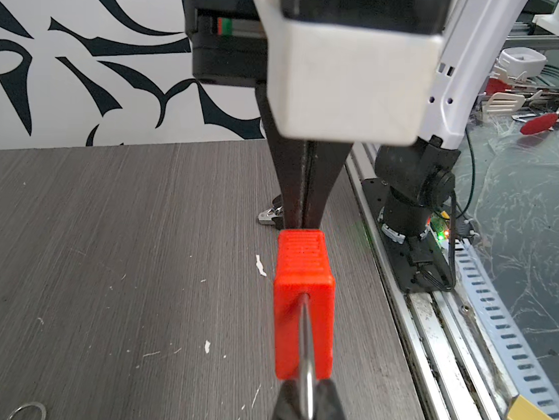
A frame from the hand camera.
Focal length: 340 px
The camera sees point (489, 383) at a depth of 32.3 cm.
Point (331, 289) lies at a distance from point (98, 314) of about 38.0 cm.
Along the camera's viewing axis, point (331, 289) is 10.5 cm out.
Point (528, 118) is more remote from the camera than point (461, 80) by 34.5 cm.
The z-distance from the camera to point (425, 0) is 5.4 cm.
